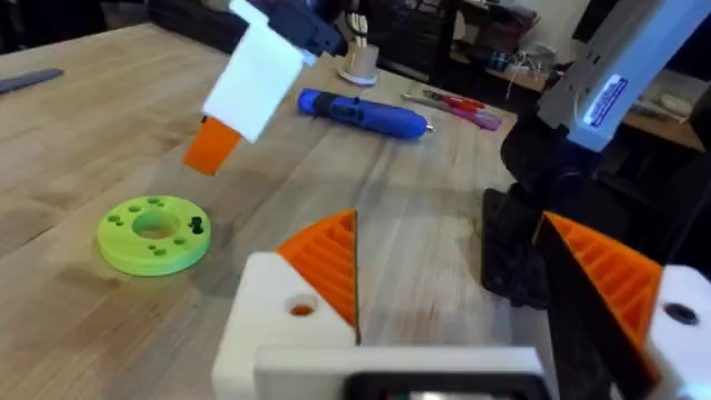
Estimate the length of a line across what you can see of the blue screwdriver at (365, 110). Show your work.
Physical size: about 4.5 cm
Opposite edges: (361, 128), (368, 100)
Apparent size = sqrt((368 - 361)^2 + (128 - 100)^2) = 29 px
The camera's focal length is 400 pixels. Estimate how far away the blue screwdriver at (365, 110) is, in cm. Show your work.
Depth = focal length * physical size / apparent size = 400 * 4.5 / 29 = 62.1 cm
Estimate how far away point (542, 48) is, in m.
2.152
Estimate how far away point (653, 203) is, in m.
1.329
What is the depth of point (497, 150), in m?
0.712
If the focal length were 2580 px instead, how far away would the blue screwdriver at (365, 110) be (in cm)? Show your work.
Depth = focal length * physical size / apparent size = 2580 * 4.5 / 29 = 400.3 cm
